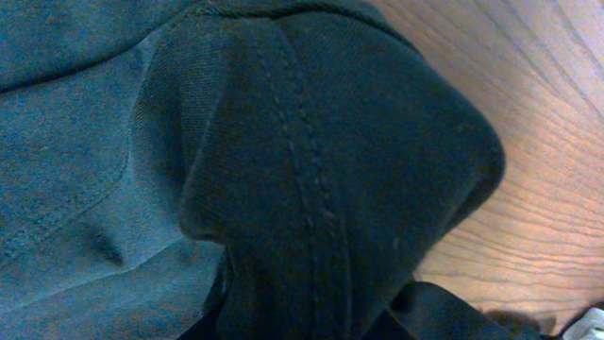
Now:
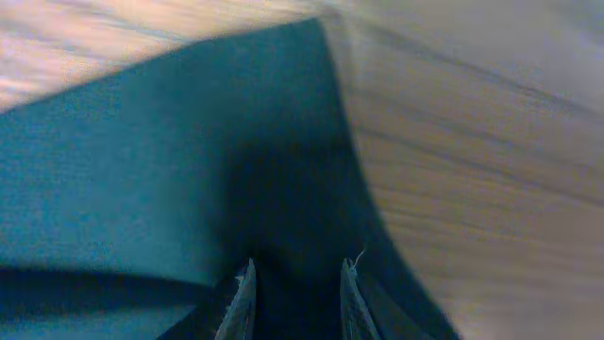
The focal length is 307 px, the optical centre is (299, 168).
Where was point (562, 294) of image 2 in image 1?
[494, 120]
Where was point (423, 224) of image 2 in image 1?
[444, 47]
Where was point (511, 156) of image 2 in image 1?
[506, 18]
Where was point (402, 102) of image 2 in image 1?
out of view
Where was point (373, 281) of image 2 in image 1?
on the gripper
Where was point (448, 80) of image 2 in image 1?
out of view
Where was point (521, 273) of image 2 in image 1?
[481, 100]
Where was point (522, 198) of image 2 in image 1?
[500, 50]
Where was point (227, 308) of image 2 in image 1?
on the gripper
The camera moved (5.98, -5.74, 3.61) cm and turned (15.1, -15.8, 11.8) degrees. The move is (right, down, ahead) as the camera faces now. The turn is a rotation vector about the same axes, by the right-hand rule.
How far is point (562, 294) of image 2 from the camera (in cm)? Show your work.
Same point in image 1: (494, 120)
Lens distortion: small
Corrected for the turn = (494, 120) rotated by (-15.1, 15.8, -11.8) degrees = (623, 142)
Shift in y = 142 - 294 = -152 px
Pixels from centre = 142 - 168 = -26 px
Depth = (focal length × move down - pixels from centre × move ahead) / shift = (307 × (-5.74) - (-26) × 3.61) / (-152) = (-1762.18 - (-93.86)) / (-152) = -1668.32 / (-152) = 11.0 cm
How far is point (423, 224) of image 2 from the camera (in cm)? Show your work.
Same point in image 1: (444, 47)
Lens distortion: small
Corrected for the turn = (444, 47) rotated by (-15.1, 15.8, -11.8) degrees = (522, 83)
Shift in y = 83 - 224 = -141 px
Pixels from centre = 83 - 168 = -85 px
Depth = (focal length × move down - pixels from centre × move ahead) / shift = (307 × (-5.74) - (-85) × 3.61) / (-141) = (-1762.18 - (-306.85)) / (-141) = -1455.33 / (-141) = 10.3 cm
